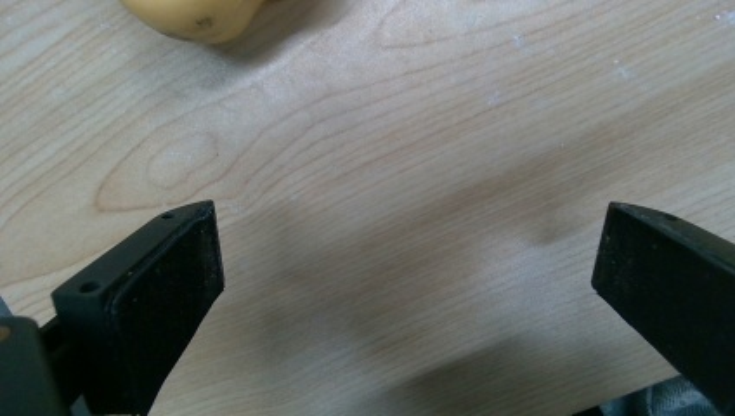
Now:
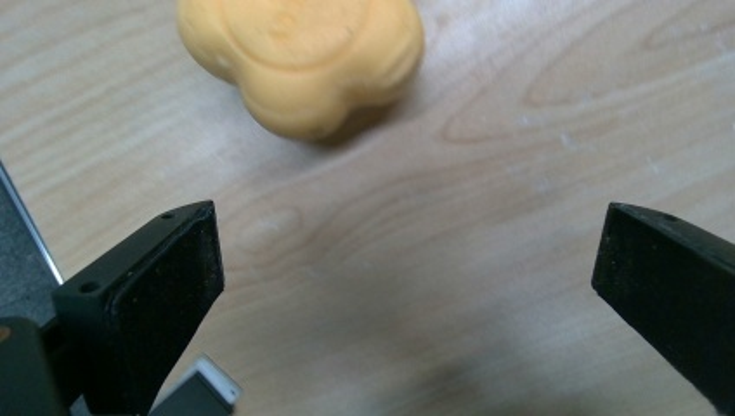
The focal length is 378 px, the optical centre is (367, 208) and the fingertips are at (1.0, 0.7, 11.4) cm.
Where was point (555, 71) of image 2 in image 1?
out of view
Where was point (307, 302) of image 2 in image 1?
[236, 250]
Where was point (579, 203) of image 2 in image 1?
[536, 118]
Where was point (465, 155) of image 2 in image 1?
[402, 63]
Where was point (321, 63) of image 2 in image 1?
out of view
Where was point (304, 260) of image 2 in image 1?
[223, 195]
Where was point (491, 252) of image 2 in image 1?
[433, 177]
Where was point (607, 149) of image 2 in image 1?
[568, 51]
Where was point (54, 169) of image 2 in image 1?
out of view
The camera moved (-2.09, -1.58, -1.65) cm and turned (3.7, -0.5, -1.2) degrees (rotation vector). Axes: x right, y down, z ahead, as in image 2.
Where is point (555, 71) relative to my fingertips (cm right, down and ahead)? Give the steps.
In image 1: out of view, so can't triangulate
Depth ~ 11.9 cm
Right of the camera = (x - centre x) * depth / focal length = (555 - 367) * 11.9 / 378 = 5.9 cm
Down from the camera = (y - centre y) * depth / focal length = (71 - 208) * 11.9 / 378 = -4.3 cm
Offset = (right, down, depth) - fingertips = (5.9, -4.3, 11.9) - (1.0, 0.7, 11.4) = (4.9, -5.0, 0.5) cm
Between the fingers? no
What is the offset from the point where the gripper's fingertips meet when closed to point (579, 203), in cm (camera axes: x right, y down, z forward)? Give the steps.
In image 1: (536, 118)
Lens distortion: small
With the camera's turn undone = (536, 118) rotated by (-3.7, 0.5, 1.2) degrees = (539, 147)
Parallax in y = 147 - 203 = -56 px
Pixels from centre = 147 - 208 = -61 px
Depth = (focal length * move down - pixels from centre * move ahead) / parallax = (378 * (-1.58) - (-61) * (-1.65)) / (-56) = (-597.24 - 100.65) / (-56) = -697.89 / (-56) = 12.5 cm
Right of the camera = (x - centre x) * depth / focal length = (579 - 367) * 12.5 / 378 = 7.0 cm
Down from the camera = (y - centre y) * depth / focal length = (203 - 208) * 12.5 / 378 = -0.2 cm
Offset = (right, down, depth) - fingertips = (7.0, -0.2, 12.5) - (1.0, 0.7, 11.4) = (6.0, -0.9, 1.1) cm
Between the fingers? no
